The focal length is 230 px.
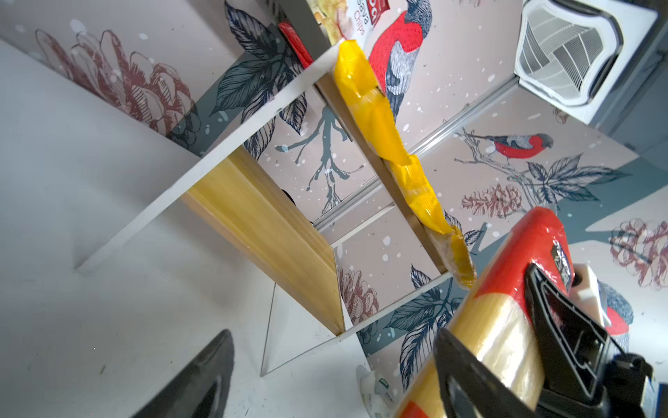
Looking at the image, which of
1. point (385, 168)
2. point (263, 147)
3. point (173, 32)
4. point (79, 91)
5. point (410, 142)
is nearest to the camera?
point (385, 168)

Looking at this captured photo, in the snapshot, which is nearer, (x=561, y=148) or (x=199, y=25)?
(x=199, y=25)

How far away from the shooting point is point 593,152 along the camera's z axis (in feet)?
2.267

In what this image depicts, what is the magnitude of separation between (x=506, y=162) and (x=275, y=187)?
79.2cm

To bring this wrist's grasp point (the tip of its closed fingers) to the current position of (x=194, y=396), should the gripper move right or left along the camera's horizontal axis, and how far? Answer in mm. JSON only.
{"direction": "left", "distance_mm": 40}

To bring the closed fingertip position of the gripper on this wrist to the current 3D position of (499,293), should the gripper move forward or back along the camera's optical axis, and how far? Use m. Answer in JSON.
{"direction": "forward", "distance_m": 0.068}

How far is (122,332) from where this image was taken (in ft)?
0.867

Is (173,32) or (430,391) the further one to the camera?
(173,32)

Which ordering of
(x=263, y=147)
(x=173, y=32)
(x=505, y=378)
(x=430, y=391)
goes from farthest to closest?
(x=263, y=147), (x=173, y=32), (x=505, y=378), (x=430, y=391)

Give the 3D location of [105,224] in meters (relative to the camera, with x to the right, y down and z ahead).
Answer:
(-0.301, 0.026, 0.311)

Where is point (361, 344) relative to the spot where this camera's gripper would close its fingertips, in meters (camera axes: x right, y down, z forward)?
(0.104, 0.413, 0.737)

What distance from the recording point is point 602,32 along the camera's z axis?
5.252 feet

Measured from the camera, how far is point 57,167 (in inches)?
11.82

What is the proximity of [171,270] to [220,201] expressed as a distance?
16.9cm

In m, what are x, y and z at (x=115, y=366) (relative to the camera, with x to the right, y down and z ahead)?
(-0.226, 0.158, 0.244)

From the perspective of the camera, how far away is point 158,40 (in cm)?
43.1

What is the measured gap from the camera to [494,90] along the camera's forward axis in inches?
34.86

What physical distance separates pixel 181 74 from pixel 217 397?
57.5 centimetres

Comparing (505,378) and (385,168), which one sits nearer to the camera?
(505,378)

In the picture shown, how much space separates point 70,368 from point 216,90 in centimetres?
49.6

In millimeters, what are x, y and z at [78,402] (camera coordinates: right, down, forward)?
(-229, 167, 211)

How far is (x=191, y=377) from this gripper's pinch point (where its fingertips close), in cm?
4.8

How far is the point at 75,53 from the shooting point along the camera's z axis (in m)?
0.397

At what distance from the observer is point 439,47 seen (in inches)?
27.07

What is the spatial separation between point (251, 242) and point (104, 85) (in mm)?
446

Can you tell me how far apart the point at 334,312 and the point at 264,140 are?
1.631 feet

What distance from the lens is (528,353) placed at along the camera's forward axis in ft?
0.532
